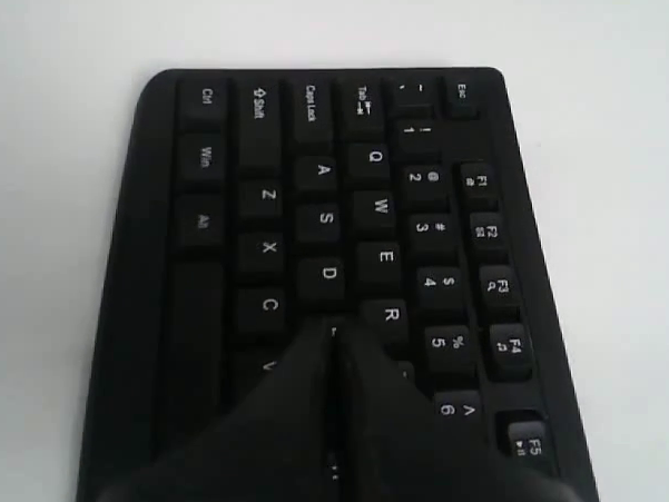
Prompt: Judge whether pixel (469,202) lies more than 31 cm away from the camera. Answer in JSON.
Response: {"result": false}

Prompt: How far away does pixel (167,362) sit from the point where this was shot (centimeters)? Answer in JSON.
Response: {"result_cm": 16.2}

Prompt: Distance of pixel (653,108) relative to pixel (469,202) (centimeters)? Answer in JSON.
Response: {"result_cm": 11.5}

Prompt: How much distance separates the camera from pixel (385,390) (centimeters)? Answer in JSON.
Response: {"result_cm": 8.5}

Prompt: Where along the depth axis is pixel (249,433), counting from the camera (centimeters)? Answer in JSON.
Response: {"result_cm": 7.0}

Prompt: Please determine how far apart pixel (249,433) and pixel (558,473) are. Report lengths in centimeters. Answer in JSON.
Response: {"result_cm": 12.4}

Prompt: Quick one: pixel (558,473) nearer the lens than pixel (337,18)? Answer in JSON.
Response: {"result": true}

